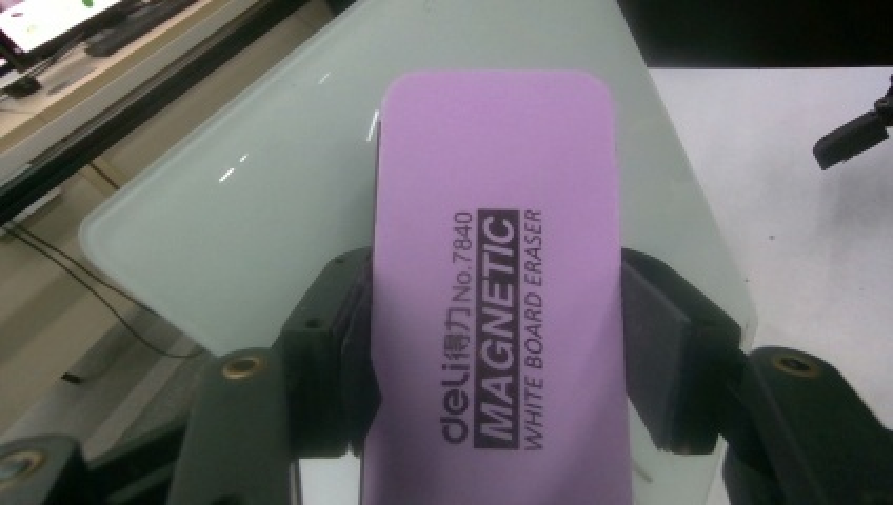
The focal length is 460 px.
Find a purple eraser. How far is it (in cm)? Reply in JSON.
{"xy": [500, 430], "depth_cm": 7.5}
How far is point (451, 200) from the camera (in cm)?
7.9
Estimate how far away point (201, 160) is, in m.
0.101
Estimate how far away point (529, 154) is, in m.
0.081
